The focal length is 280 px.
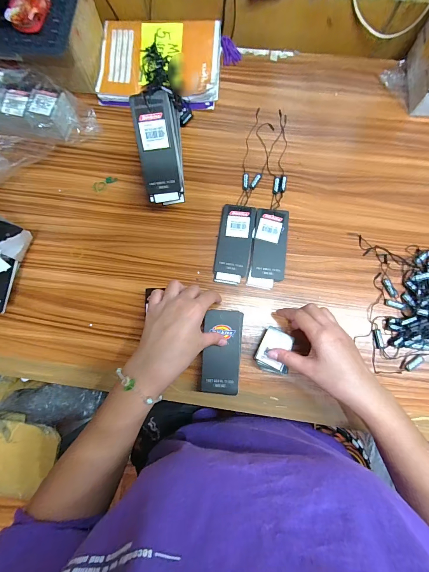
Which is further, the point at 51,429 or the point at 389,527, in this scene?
the point at 51,429

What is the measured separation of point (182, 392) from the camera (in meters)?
0.40

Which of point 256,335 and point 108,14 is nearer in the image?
point 256,335

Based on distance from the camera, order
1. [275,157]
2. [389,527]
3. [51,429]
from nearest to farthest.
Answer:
[389,527], [51,429], [275,157]

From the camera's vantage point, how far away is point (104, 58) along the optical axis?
1.595 feet

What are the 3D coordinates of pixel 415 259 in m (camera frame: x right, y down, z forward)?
(0.301, -0.039, 0.418)

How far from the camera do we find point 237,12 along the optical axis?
1.505 feet

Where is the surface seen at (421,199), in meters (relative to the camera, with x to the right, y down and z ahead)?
(0.326, -0.136, 0.439)

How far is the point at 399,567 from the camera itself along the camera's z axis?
6.80 inches

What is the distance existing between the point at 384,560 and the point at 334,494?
42 millimetres

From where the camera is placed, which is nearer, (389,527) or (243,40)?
(389,527)

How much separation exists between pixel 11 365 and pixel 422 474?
0.53 m

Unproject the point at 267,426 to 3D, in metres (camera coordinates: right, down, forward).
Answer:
(0.070, 0.184, 0.365)

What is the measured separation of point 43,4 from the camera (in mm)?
376

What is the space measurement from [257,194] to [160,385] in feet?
1.05

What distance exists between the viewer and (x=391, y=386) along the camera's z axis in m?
0.39

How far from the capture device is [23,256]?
0.44 meters

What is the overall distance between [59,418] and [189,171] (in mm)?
513

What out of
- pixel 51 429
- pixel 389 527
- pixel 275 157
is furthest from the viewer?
pixel 275 157

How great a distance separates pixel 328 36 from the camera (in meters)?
0.48

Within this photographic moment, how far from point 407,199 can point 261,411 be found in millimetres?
393

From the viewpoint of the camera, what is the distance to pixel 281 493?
21.6 cm

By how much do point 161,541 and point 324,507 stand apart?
0.12 metres
